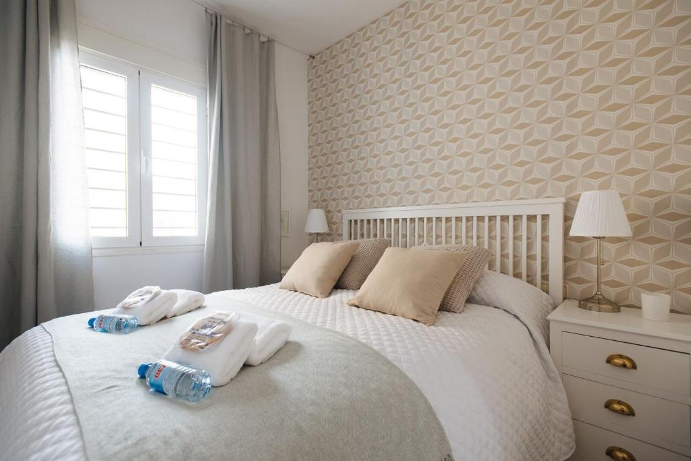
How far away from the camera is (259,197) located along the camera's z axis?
2908 millimetres

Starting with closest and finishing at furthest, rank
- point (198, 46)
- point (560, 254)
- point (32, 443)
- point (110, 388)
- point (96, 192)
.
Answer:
1. point (32, 443)
2. point (110, 388)
3. point (560, 254)
4. point (96, 192)
5. point (198, 46)

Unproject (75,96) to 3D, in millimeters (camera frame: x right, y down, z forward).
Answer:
(-1599, -796, 2027)

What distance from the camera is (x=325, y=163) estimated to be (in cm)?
321

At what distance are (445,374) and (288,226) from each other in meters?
2.42

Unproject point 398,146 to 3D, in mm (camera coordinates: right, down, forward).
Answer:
(407, -644, 2629)

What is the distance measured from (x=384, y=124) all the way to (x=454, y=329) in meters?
1.85

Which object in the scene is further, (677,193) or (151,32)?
(151,32)

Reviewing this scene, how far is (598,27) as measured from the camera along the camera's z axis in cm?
176

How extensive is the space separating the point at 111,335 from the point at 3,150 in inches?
57.8

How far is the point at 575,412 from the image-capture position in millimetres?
1425

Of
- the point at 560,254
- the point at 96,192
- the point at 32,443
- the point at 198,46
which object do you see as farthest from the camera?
the point at 198,46

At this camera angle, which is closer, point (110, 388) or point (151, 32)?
point (110, 388)

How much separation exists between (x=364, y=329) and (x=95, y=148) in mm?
2099

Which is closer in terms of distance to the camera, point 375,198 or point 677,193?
point 677,193

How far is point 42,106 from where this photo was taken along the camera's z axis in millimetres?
1896

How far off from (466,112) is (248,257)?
1.96 meters

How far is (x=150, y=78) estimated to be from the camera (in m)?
2.42

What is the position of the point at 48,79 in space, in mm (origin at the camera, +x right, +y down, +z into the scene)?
(-1658, -841, 1911)

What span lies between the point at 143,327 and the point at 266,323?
1.70ft

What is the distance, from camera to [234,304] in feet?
5.28

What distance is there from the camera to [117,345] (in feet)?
3.46

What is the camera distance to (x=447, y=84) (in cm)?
234
